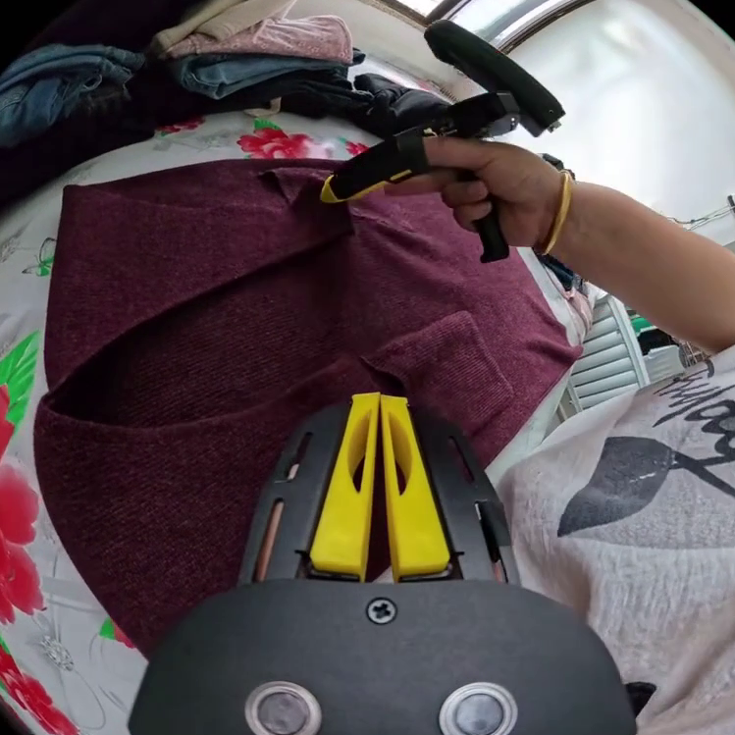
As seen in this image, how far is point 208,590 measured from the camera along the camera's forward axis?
0.20 metres

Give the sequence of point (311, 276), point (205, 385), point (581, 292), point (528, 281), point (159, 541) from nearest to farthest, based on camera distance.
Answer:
point (159, 541), point (205, 385), point (311, 276), point (528, 281), point (581, 292)

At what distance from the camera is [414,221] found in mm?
616

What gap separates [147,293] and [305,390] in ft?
0.80

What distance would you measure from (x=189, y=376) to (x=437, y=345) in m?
0.39

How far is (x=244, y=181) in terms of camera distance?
1.393ft

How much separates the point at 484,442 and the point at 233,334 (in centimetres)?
43.7

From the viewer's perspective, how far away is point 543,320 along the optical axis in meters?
0.81

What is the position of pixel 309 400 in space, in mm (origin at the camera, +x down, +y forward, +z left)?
(40, 339, 72)

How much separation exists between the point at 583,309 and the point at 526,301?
0.78 meters

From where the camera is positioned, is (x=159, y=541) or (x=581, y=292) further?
(x=581, y=292)

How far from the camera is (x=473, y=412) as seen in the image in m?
0.47

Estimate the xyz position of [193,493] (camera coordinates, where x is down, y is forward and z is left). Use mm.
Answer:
(124, 238, 183)

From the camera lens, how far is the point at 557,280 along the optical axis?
1.16 meters

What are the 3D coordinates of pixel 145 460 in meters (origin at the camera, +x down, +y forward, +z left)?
(0.087, 0.222, 0.229)

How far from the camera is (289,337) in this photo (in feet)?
1.22

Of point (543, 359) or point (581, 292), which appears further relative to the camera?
point (581, 292)

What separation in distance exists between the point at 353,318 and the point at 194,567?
388mm

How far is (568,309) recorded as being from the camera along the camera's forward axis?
1091mm

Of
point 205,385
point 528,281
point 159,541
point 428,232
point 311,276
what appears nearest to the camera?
point 159,541

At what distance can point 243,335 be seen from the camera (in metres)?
0.34

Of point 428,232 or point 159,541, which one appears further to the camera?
point 428,232

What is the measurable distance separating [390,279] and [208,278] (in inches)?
12.10
